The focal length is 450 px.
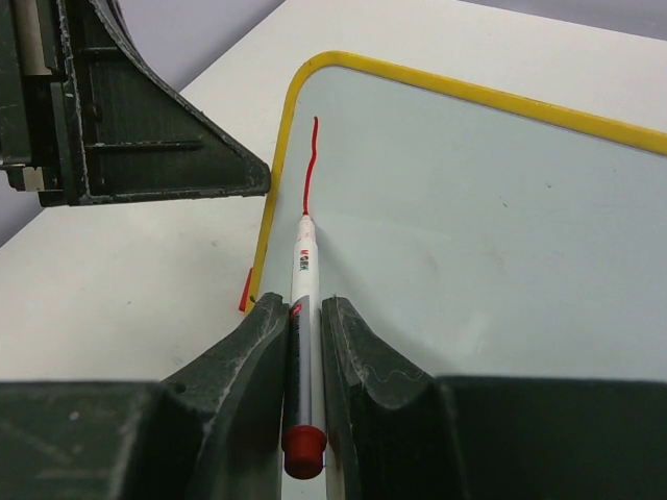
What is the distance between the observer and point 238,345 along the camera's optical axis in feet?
0.31

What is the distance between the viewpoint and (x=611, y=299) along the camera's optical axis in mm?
151

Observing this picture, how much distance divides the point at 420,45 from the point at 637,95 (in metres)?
0.24

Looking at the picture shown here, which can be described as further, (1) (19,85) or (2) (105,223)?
(2) (105,223)

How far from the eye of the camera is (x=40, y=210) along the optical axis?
0.53 meters

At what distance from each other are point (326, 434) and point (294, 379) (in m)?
0.01

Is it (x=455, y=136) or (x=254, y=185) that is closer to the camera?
(x=455, y=136)

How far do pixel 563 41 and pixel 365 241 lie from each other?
0.47 metres

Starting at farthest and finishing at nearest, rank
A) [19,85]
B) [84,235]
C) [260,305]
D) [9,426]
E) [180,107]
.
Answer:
[84,235] → [180,107] → [19,85] → [260,305] → [9,426]

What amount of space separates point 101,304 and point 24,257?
0.431 ft

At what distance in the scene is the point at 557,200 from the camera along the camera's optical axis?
154 millimetres

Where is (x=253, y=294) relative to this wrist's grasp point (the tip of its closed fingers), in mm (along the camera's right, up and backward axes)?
(-35, -7, -102)

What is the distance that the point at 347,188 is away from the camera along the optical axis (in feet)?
0.67

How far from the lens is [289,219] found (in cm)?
22.4

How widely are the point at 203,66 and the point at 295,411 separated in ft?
2.07

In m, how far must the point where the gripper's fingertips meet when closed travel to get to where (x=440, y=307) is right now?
0.07

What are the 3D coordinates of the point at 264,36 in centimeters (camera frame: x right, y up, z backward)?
(-9.9, 30.4, -63.9)

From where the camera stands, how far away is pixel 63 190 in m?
0.18

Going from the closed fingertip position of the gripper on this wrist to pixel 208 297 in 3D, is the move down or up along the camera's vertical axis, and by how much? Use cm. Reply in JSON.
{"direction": "down", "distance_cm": 2.6}

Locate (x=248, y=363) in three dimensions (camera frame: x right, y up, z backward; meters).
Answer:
(-0.016, -0.021, -0.084)

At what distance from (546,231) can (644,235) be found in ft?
0.09

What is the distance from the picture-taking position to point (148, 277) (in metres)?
0.44

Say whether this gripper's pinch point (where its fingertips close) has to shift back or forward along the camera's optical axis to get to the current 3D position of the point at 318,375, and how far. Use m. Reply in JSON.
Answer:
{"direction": "back", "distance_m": 0.040}

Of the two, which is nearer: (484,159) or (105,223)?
(484,159)

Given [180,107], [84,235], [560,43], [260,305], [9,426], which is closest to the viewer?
[9,426]

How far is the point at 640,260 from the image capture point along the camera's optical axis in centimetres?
14.4

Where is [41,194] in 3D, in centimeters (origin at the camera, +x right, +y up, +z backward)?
(-12.0, 2.3, -18.0)
